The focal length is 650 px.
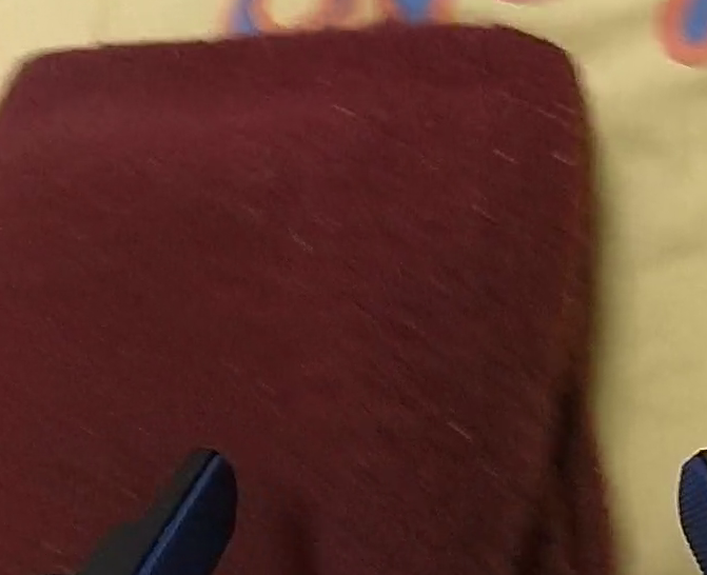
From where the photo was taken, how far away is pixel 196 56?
219 mm

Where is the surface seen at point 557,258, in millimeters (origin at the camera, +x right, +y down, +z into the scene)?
(53, -8, 164)

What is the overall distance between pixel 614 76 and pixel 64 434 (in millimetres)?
224

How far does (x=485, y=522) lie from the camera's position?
141 millimetres

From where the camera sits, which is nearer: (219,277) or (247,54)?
(219,277)

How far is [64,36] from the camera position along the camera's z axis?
0.352 metres

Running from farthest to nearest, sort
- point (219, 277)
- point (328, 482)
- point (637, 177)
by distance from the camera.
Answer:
point (637, 177), point (219, 277), point (328, 482)

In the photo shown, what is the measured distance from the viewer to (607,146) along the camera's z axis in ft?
0.702

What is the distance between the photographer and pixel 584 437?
0.181m

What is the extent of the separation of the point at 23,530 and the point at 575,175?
7.71 inches

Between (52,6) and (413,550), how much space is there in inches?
15.83

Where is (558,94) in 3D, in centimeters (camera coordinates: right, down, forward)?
(5.8, -5.6, 17.5)

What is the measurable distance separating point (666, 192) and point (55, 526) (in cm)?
22.4

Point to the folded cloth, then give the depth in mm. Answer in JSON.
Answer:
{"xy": [288, 318], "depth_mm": 169}

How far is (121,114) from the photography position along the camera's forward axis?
0.712 ft

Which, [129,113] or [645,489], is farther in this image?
[129,113]

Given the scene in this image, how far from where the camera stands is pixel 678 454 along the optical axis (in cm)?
17.9

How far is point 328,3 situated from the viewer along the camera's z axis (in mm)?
279
